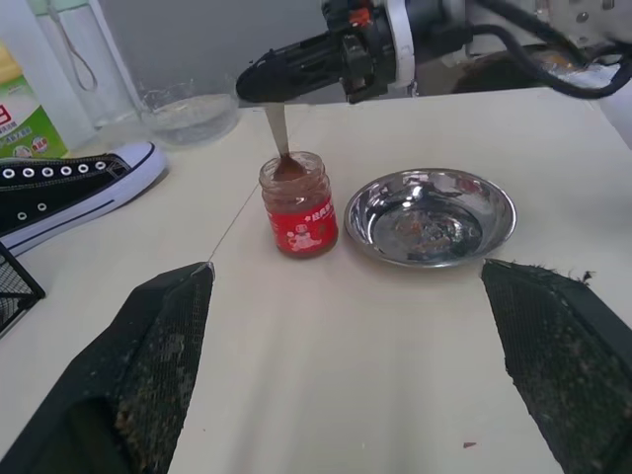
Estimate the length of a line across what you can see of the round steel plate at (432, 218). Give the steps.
True span ≈ 14.0 cm
Edges: (344, 218), (516, 218)
Apparent span = 516 − 344 = 172 px
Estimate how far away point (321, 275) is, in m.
0.328
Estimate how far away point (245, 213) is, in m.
0.421
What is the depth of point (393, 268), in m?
0.319
